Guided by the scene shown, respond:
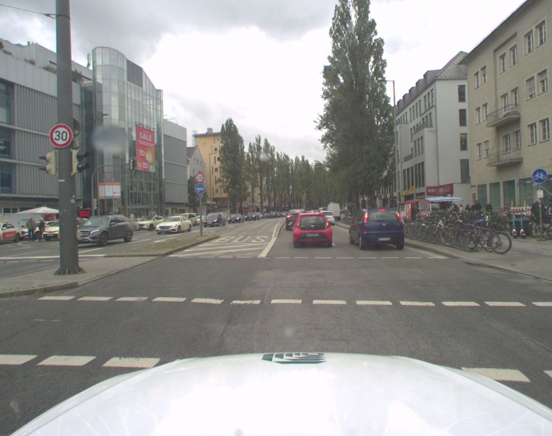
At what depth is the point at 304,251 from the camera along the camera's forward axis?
14.4m

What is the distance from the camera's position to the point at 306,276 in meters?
8.99

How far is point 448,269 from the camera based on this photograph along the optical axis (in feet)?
30.9

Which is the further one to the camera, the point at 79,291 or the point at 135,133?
the point at 135,133

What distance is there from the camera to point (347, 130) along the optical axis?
158 feet

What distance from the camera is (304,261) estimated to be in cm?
1134

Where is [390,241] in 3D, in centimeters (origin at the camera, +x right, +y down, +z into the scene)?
(414, 83, 1362)

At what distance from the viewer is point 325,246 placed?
16302mm

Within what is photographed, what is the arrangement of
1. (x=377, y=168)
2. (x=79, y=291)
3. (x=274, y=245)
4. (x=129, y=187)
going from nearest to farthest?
1. (x=79, y=291)
2. (x=274, y=245)
3. (x=377, y=168)
4. (x=129, y=187)

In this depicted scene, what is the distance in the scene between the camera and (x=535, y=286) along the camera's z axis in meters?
7.02

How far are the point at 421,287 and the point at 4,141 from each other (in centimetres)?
5191

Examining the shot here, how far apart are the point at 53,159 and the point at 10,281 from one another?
1886 inches

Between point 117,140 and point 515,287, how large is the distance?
5589 centimetres

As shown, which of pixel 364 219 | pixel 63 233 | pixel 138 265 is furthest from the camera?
pixel 63 233

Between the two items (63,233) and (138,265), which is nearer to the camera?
(138,265)

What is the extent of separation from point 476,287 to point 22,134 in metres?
53.4

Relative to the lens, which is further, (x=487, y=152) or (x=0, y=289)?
(x=487, y=152)

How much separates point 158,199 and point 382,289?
200 feet

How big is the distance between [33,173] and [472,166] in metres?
52.5

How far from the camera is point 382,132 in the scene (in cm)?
4791

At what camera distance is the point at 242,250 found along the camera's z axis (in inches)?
612

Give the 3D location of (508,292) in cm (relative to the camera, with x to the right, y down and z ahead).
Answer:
(418, 132, 672)

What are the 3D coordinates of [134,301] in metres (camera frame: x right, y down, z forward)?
(-2.51, 1.46, 6.90)
